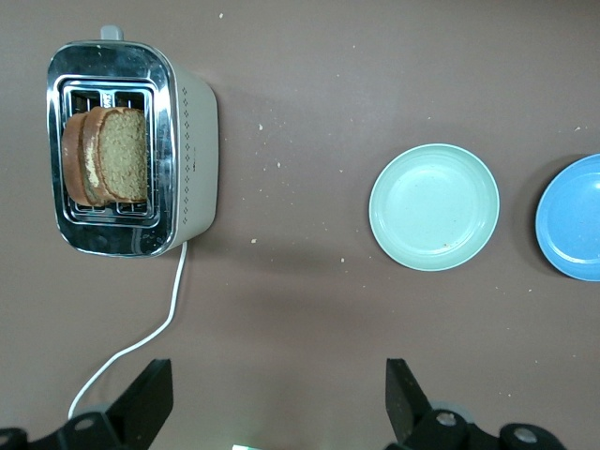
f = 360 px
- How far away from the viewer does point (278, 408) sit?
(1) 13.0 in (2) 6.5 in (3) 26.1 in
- 3
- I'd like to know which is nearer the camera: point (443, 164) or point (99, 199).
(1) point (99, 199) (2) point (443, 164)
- 1
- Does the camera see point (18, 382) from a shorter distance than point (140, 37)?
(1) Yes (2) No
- 2
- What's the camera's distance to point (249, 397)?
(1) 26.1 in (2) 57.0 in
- 1
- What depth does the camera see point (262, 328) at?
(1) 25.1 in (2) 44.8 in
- 1
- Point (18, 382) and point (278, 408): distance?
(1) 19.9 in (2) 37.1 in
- 1
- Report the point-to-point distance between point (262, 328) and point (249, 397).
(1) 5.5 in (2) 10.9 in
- 1
